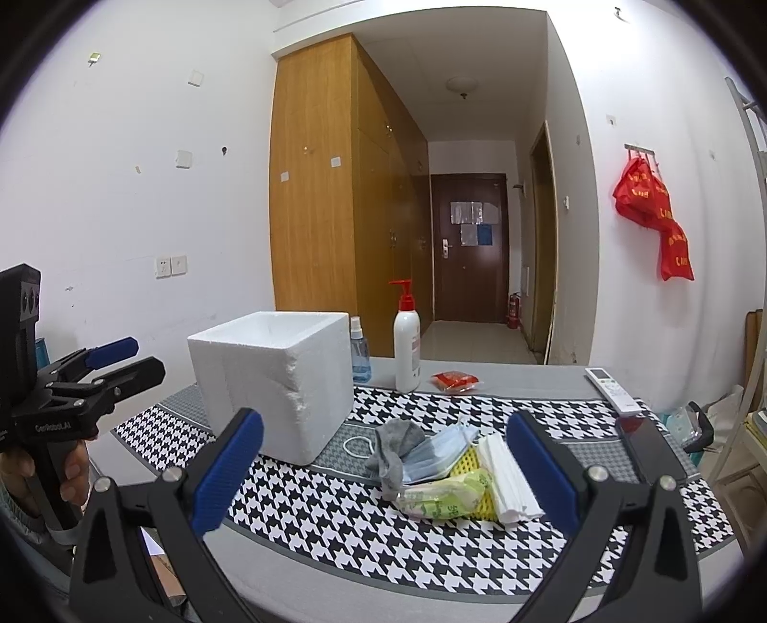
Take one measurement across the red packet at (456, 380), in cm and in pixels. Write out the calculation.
Real span ≈ 8.3 cm
Edges: (433, 384), (477, 378)
Span in the image = √((477 − 433)² + (384 − 378)²) = 44 px
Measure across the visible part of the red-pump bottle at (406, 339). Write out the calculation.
Real span ≈ 20.0 cm
Edges: (404, 279), (408, 391)
Span in the image = √((408 − 404)² + (391 − 279)²) = 112 px
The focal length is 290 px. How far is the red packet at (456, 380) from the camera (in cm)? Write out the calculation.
Depth = focal length × real span / span in the image = 290 × 8.3 / 44 = 54.7 cm
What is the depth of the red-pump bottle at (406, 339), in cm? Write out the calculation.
Depth = focal length × real span / span in the image = 290 × 20.0 / 112 = 51.8 cm
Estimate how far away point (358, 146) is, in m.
1.504
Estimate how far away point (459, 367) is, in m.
0.619
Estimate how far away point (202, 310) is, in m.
1.266
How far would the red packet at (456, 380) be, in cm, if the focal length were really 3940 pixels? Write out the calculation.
Depth = focal length × real span / span in the image = 3940 × 8.3 / 44 = 743.2 cm
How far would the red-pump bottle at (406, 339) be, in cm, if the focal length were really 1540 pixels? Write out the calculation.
Depth = focal length × real span / span in the image = 1540 × 20.0 / 112 = 275.0 cm
